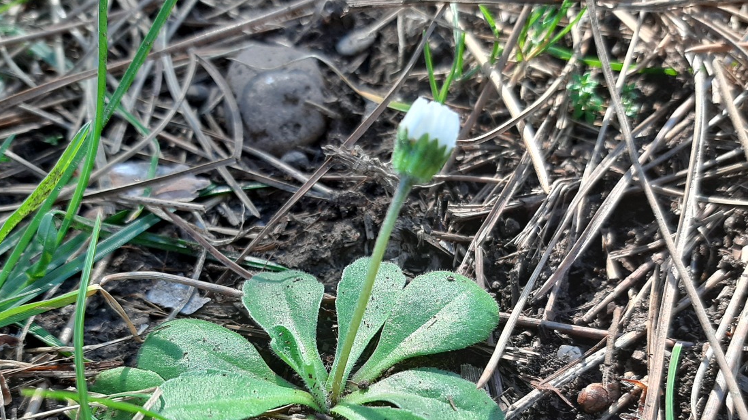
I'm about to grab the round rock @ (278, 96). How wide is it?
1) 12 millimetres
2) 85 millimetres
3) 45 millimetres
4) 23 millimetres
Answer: 4
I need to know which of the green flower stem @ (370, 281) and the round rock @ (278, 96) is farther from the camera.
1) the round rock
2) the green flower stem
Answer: 1
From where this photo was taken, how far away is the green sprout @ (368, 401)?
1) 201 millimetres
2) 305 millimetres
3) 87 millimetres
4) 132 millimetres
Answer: 1
